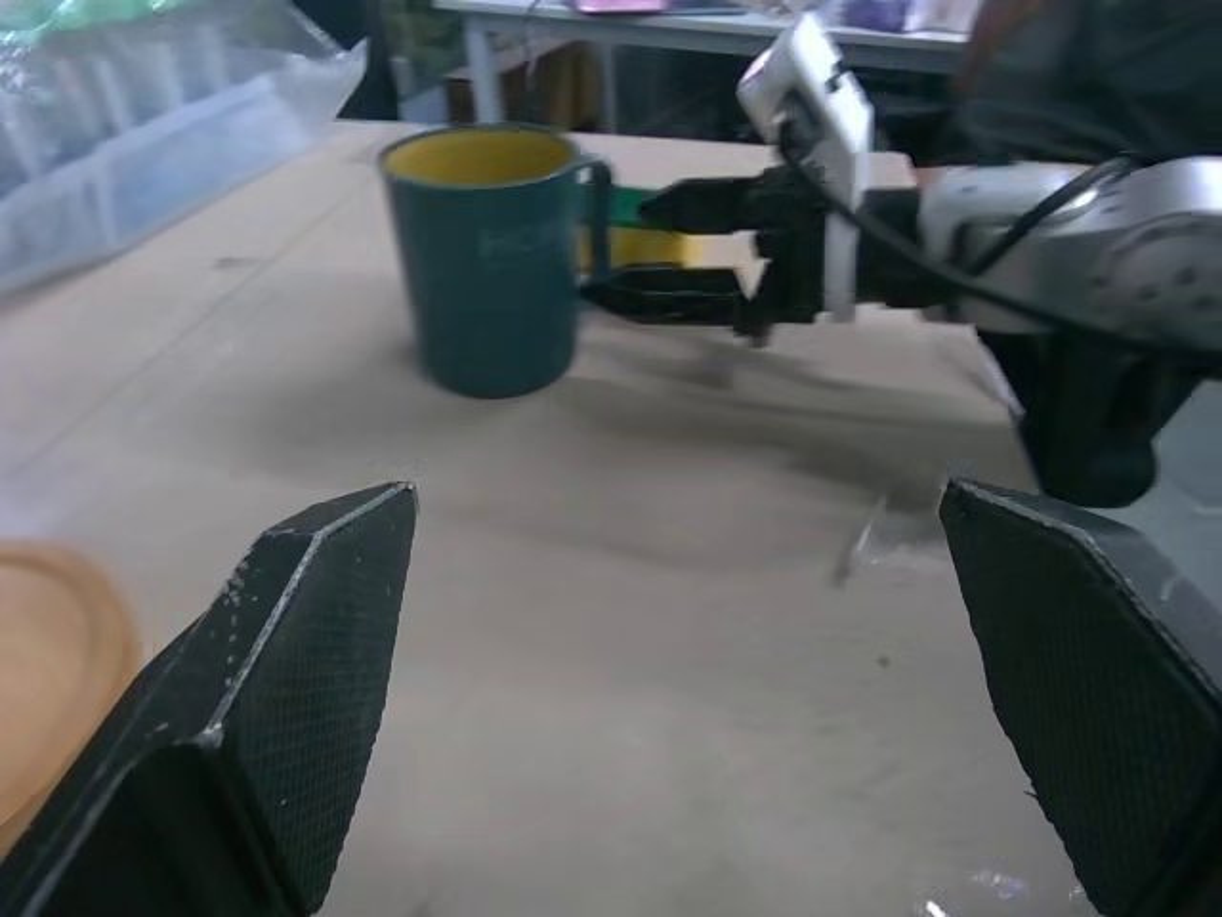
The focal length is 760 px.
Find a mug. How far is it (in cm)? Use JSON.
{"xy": [487, 258], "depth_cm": 29.3}
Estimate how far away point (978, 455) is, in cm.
30.3
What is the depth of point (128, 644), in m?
0.215
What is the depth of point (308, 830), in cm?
6.7
